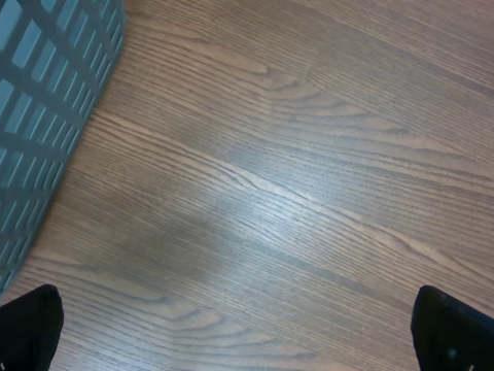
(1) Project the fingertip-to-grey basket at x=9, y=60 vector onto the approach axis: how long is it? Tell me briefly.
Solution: 12 cm ahead.
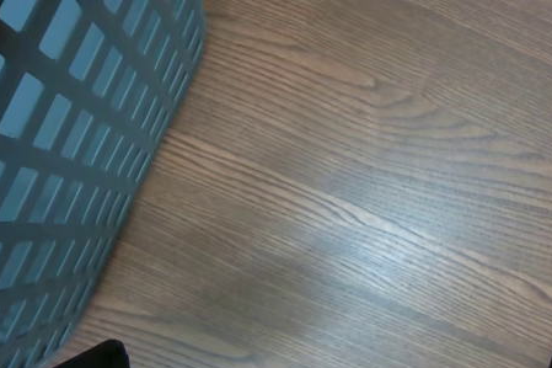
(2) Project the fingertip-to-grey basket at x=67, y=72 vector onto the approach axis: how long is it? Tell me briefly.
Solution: 12 cm ahead.
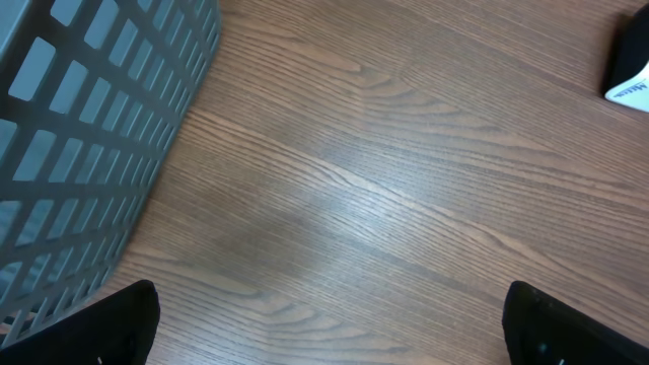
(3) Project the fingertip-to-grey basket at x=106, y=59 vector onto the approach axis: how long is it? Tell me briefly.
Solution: 12 cm ahead.
